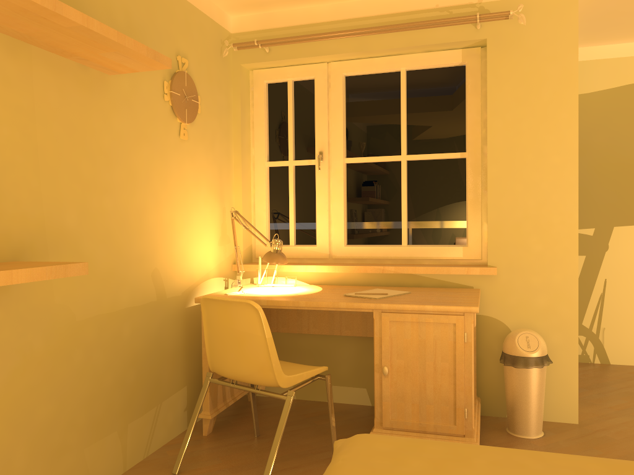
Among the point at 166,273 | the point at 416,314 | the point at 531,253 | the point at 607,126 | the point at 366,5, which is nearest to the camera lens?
the point at 416,314

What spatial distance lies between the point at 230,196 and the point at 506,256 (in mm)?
1680

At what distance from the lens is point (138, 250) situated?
2533mm

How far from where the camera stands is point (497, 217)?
3031 mm

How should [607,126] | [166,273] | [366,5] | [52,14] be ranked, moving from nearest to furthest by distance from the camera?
[52,14] < [166,273] < [366,5] < [607,126]

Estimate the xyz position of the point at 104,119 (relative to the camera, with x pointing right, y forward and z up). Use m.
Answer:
(-0.89, 2.31, 0.50)

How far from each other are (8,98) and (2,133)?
0.12 meters

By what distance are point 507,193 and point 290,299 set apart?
134 centimetres

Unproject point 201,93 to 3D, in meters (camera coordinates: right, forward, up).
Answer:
(-0.65, 3.10, 0.81)

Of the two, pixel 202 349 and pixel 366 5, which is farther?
pixel 366 5

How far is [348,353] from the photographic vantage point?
3.30 metres

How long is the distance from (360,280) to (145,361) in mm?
1310

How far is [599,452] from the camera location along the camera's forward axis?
2.58 meters

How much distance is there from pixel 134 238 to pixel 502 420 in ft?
7.09

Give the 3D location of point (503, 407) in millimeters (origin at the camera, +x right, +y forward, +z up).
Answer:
(1037, 3050, -944)

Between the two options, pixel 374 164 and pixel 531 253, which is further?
pixel 374 164

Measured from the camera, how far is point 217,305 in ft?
7.68

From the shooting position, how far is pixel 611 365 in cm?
413

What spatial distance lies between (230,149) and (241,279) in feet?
2.72

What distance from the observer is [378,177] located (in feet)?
11.1

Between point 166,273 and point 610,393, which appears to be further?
point 610,393

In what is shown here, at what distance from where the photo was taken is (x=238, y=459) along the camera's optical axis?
8.35 feet

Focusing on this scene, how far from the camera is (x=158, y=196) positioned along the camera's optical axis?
8.81ft
